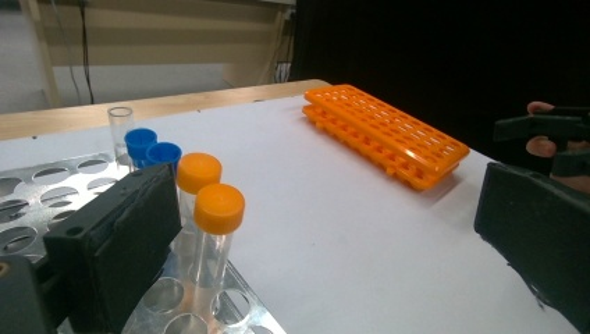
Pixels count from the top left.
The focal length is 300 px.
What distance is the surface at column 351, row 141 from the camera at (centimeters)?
Roughly 45.3cm.
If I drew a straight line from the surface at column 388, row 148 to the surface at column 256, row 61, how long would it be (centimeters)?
164.4cm or so.
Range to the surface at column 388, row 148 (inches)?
I'd say 16.1in.
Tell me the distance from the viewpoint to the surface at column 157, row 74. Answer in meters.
Roughly 2.148m from the viewpoint.
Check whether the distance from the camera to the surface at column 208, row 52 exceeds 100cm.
Yep.
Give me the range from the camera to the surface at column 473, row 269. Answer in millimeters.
That's 310mm.
